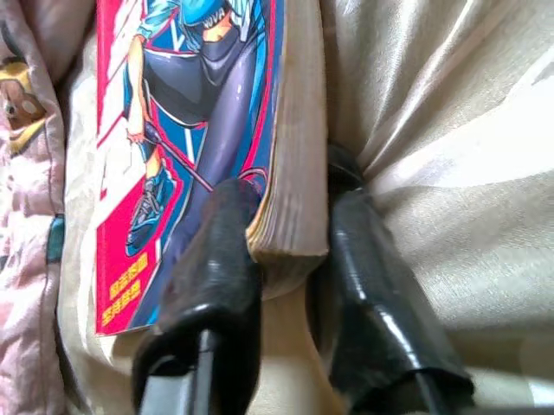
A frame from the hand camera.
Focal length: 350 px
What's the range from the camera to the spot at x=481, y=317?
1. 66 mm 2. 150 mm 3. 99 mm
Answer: 1
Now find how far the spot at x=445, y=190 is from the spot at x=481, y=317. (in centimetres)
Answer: 2.6 cm
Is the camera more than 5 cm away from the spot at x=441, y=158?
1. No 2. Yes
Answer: 2
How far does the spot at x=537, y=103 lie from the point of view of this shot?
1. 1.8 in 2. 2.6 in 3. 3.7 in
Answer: 2
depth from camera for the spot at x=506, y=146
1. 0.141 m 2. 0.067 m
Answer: 2
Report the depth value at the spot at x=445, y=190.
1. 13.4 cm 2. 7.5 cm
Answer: 2
